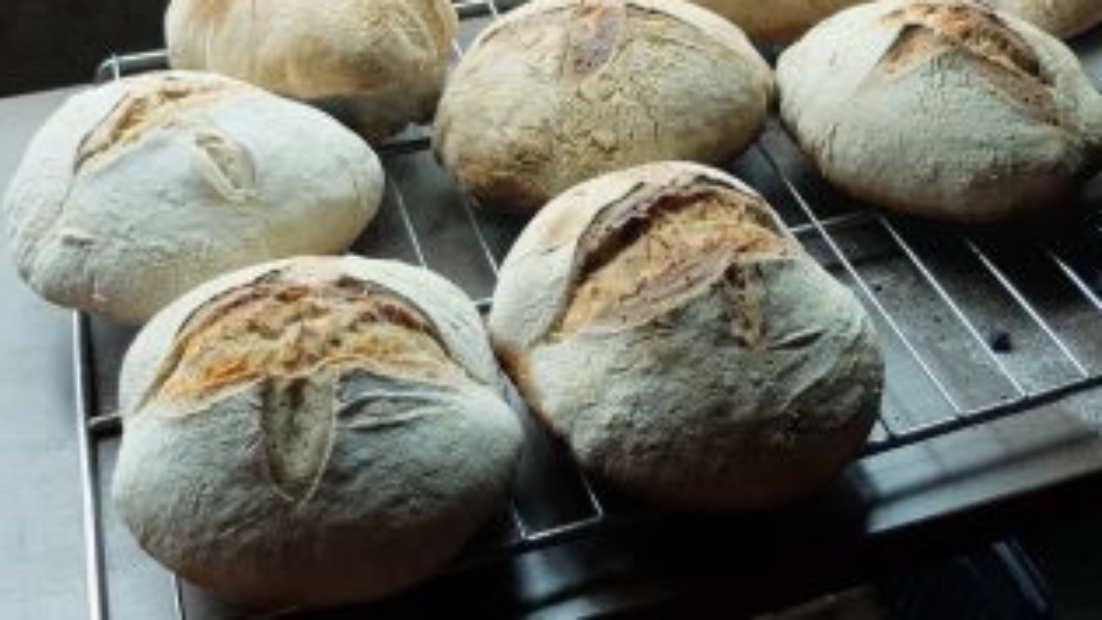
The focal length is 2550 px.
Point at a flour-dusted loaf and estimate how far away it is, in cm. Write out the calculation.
Location: (313, 432)
Edges: (117, 467), (502, 394)
Apparent size = √((502 - 117)² + (467 - 394)²) = 392 px
Physical size ≈ 20.5 cm
Distance from the camera = focal length × physical size / apparent size = 2550 × 20.5 / 392 = 133.4 cm
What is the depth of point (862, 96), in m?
1.618
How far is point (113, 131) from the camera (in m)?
1.567
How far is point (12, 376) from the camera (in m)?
1.541
